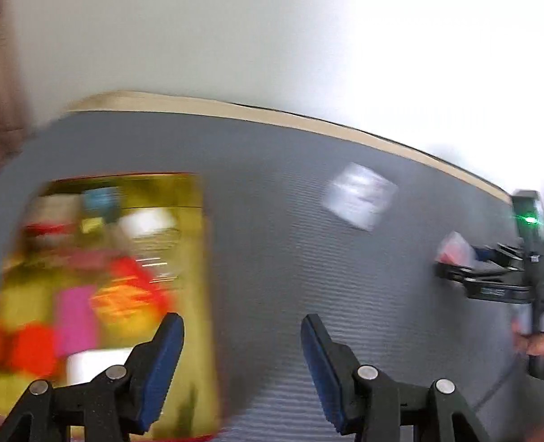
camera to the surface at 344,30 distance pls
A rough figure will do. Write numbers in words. seventeen inches
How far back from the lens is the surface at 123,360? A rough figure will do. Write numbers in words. six inches
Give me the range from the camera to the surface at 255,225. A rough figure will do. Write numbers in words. twelve inches
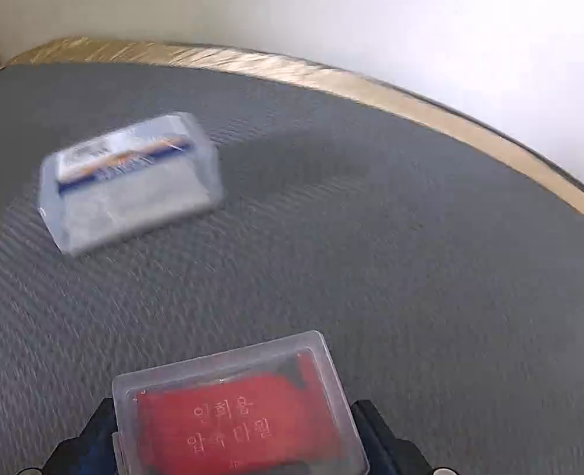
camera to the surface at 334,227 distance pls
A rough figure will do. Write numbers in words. eight inches
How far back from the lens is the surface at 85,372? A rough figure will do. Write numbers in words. five inches
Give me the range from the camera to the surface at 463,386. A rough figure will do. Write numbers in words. six inches
